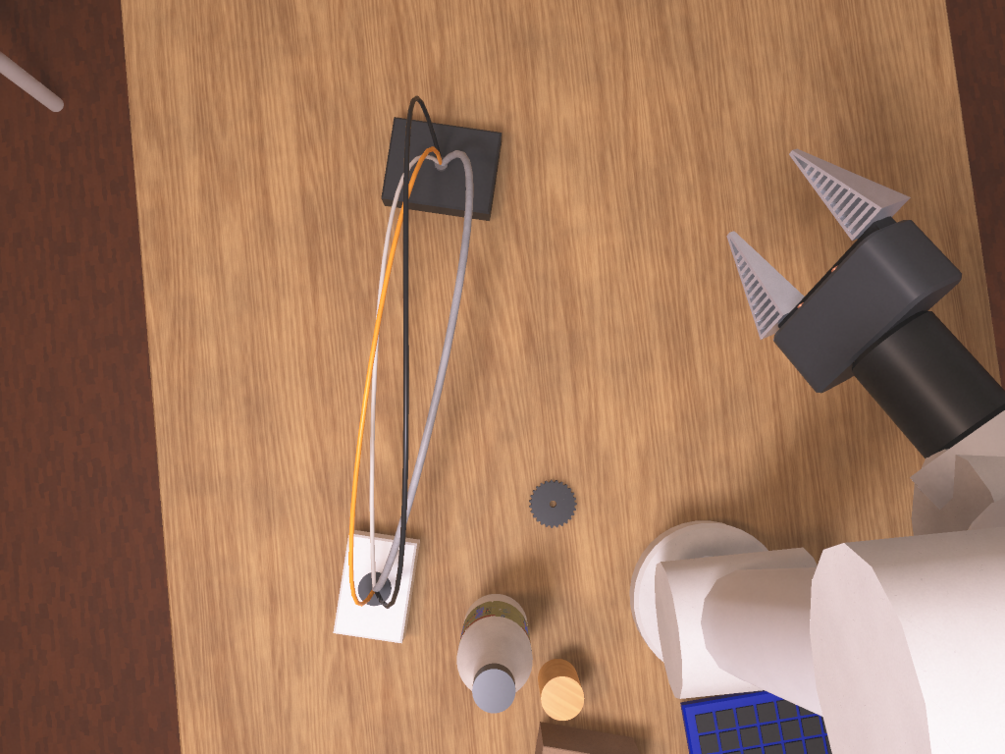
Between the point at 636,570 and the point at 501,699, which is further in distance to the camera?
the point at 636,570

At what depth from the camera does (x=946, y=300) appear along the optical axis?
0.899 m

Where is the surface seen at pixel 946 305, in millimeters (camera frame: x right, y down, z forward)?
(426, -68, 899)

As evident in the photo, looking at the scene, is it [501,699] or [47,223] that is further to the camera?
[47,223]

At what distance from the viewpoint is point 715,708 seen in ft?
2.814

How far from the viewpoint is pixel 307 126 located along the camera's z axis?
910mm

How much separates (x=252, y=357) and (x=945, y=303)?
0.666m

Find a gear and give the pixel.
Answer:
(558,510)

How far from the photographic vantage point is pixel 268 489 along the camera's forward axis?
88.5cm

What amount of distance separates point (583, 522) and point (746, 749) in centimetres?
25.1

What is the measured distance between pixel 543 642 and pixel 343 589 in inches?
7.61

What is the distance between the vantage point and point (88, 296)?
1.713 meters

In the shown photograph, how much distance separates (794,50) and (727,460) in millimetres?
407

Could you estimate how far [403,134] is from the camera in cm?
87.8

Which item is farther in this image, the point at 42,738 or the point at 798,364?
the point at 42,738

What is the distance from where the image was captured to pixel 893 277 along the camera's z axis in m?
0.501

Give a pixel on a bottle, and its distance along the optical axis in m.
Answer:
(495, 651), 0.698 m

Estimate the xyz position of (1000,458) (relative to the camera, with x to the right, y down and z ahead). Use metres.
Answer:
(0.252, 0.041, 0.474)

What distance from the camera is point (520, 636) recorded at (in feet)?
2.410
